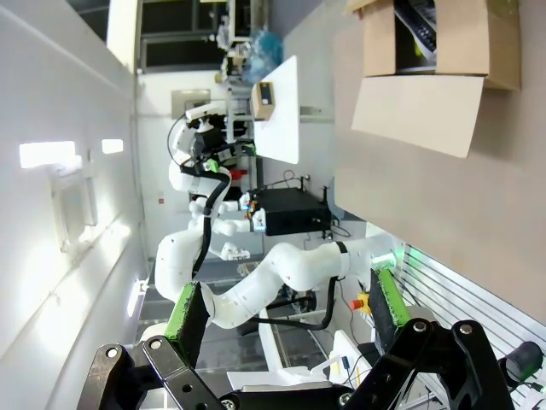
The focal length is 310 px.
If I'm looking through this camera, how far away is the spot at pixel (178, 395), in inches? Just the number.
3.0
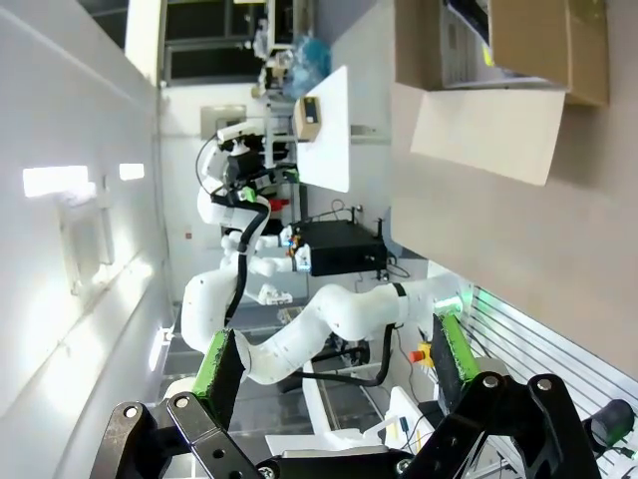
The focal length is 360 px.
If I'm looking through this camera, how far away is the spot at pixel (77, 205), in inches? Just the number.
93.7
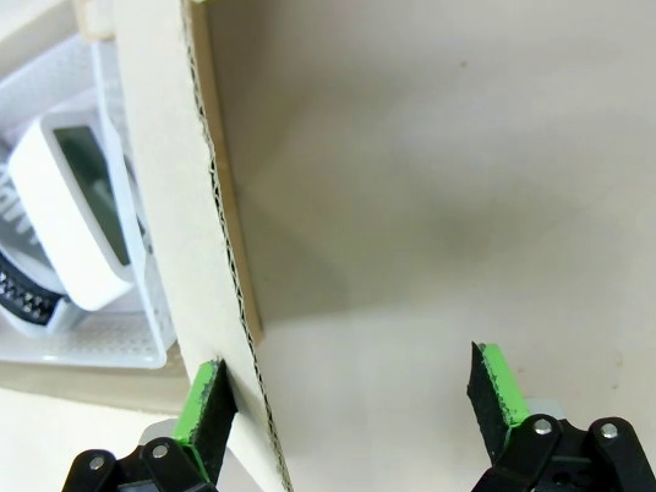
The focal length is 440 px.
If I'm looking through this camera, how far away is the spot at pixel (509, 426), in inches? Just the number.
3.9
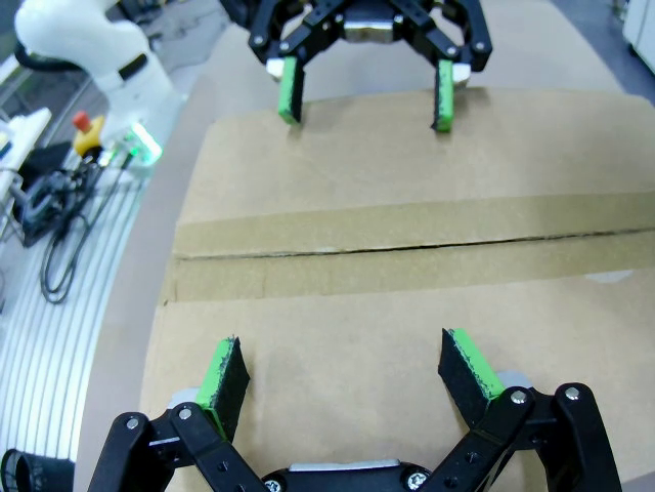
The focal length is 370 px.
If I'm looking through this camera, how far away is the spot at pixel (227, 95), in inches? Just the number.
17.8
